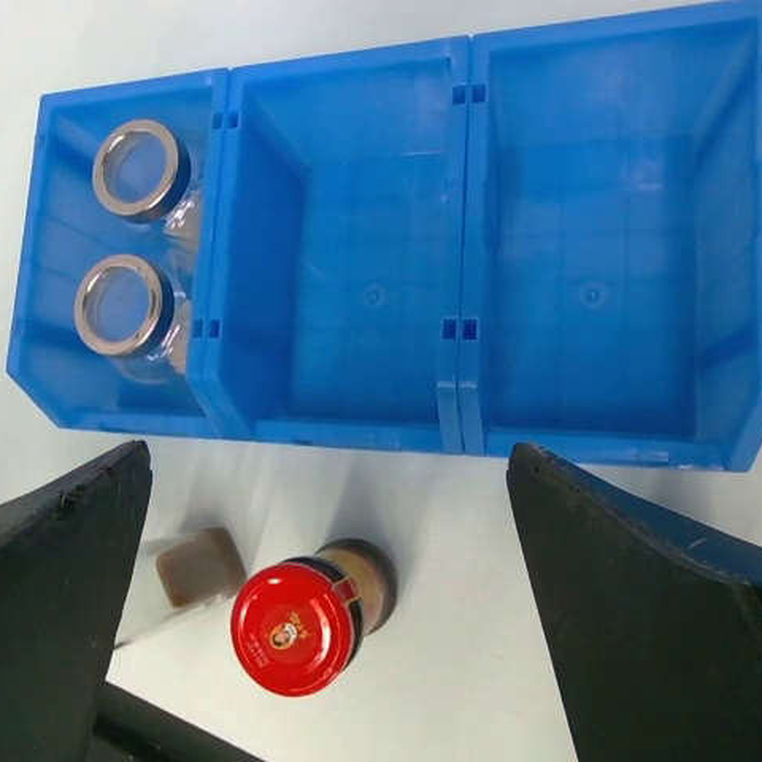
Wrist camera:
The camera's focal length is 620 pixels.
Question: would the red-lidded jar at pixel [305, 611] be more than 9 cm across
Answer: Nope

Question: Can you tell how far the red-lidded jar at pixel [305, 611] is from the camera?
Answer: Roughly 12.3 in

